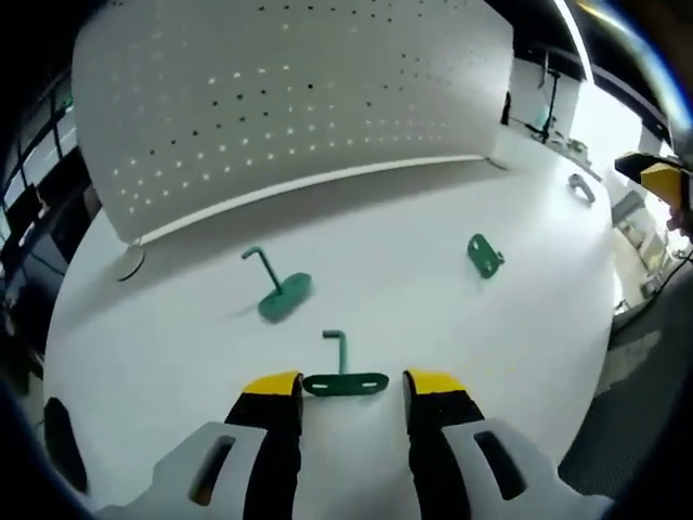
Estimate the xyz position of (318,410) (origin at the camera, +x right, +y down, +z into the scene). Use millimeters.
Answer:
(-17, 80, 109)

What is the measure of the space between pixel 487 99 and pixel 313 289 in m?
0.485

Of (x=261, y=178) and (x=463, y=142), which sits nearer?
(x=261, y=178)

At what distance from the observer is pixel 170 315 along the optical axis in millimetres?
141

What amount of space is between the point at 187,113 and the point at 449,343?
303mm

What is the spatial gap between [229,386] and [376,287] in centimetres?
12.4

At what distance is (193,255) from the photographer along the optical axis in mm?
189

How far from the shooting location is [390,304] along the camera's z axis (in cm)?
16.0

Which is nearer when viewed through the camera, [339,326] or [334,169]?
[339,326]

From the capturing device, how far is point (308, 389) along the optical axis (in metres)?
0.106

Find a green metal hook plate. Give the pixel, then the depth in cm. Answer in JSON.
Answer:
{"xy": [344, 382], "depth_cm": 10.5}

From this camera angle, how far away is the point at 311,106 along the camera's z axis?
21.2 centimetres

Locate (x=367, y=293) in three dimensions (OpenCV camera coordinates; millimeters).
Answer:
(13, 20, 167)

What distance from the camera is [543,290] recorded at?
16.8 cm

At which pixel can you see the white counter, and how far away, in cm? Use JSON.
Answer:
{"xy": [433, 293], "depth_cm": 16.7}

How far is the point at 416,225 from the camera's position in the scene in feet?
0.741

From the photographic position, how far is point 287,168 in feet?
0.830

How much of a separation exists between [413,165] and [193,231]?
0.333 metres

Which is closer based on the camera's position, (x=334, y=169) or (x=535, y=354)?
(x=535, y=354)
